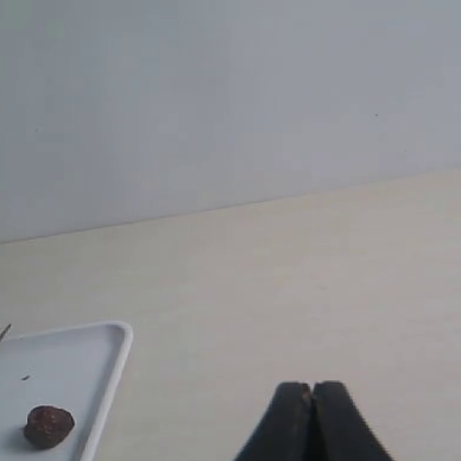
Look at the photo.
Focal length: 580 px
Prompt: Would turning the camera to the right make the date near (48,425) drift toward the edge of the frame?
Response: Yes

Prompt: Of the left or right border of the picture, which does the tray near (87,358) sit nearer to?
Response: Left

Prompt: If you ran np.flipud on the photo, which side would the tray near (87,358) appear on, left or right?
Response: Left

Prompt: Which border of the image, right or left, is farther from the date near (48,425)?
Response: Right

